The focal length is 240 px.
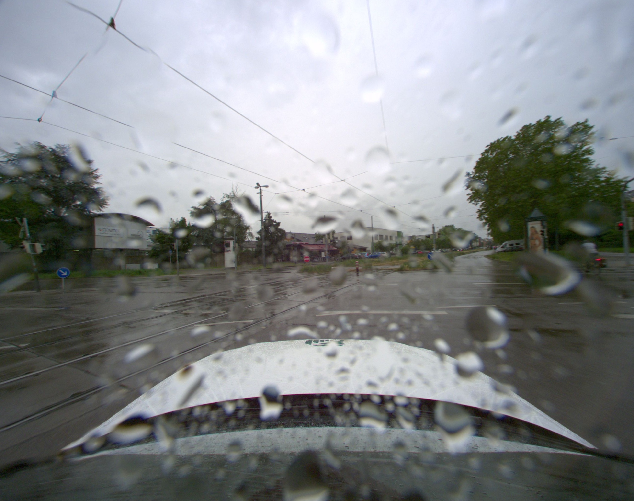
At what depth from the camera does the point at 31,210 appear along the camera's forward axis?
84.6 feet

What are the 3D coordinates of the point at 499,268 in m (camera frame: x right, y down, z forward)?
(11.73, 1.26, 15.64)

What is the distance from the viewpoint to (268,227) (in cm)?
3878

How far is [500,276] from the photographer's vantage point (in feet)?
36.6

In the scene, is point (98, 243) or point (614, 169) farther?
point (98, 243)

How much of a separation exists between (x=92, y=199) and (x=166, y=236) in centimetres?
1163

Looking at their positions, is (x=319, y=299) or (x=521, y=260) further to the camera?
(x=521, y=260)

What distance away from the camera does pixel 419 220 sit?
18.2m

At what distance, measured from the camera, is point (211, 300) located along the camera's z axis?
8.74 m

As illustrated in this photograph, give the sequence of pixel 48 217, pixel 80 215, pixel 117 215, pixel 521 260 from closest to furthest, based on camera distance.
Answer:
1. pixel 521 260
2. pixel 48 217
3. pixel 80 215
4. pixel 117 215

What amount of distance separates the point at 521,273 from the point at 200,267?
40951 millimetres

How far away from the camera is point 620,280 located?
869 centimetres

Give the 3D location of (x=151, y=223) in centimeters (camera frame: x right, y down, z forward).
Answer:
(-3279, -476, 4571)

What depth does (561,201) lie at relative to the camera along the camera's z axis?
23952 millimetres

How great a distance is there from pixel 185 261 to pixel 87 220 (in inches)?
592

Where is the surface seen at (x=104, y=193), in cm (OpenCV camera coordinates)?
(-3445, -873, 3761)

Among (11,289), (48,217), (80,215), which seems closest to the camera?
(11,289)

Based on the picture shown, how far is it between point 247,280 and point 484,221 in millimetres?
40762

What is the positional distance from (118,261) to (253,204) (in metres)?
21.8

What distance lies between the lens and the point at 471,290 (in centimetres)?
787

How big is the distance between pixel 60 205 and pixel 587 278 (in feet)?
179

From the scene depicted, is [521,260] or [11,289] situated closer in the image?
[11,289]

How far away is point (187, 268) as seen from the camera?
127 feet
